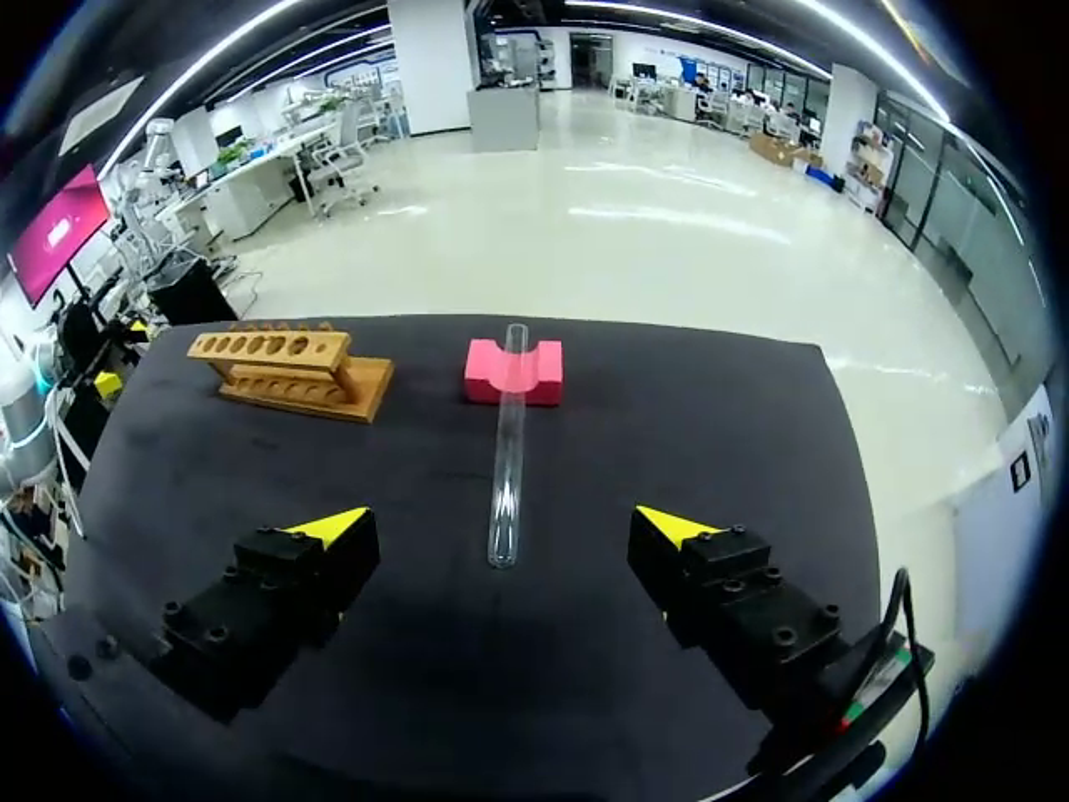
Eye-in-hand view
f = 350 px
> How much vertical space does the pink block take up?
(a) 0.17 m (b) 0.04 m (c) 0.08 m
b
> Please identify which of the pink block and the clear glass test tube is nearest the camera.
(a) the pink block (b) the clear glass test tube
b
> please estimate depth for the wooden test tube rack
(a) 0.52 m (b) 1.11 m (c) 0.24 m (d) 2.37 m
c
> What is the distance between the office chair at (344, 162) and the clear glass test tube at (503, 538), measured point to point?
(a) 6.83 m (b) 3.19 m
b
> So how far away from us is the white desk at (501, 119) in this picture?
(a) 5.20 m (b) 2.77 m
b
